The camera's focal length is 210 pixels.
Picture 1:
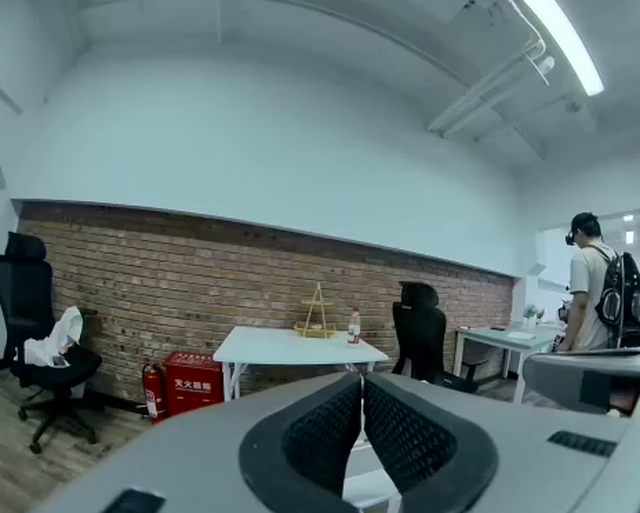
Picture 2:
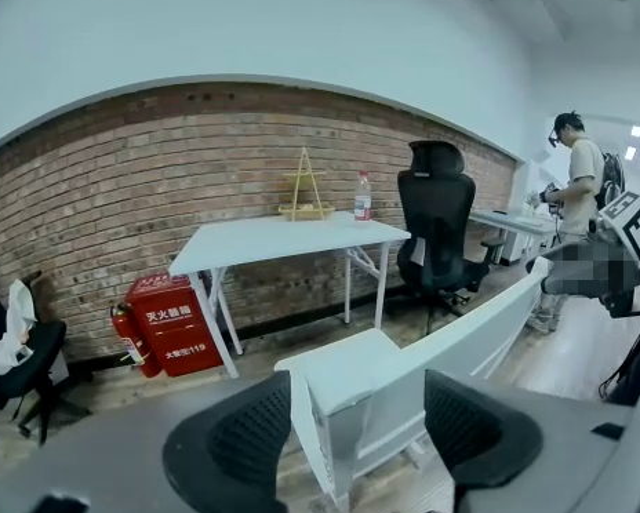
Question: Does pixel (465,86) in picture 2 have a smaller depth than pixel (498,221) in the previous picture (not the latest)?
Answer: yes

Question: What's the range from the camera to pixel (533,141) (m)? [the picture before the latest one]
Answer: ~1.70 metres

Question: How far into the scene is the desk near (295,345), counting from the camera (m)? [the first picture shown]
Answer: ~1.06 metres

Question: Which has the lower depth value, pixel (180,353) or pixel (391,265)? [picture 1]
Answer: pixel (180,353)

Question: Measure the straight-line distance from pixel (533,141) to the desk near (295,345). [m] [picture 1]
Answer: ~3.57 metres

